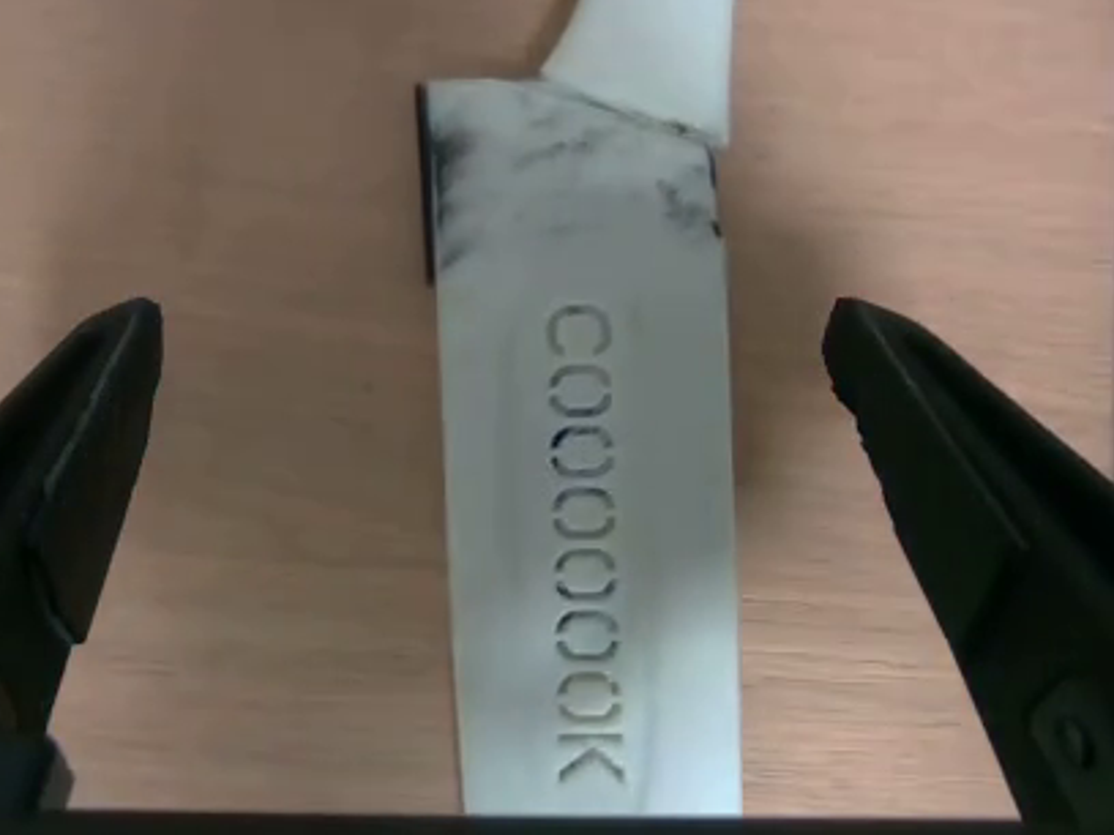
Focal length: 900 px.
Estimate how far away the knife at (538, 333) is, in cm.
14.0
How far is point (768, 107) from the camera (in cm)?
15.3
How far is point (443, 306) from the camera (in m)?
0.139
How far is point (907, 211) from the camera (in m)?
0.152
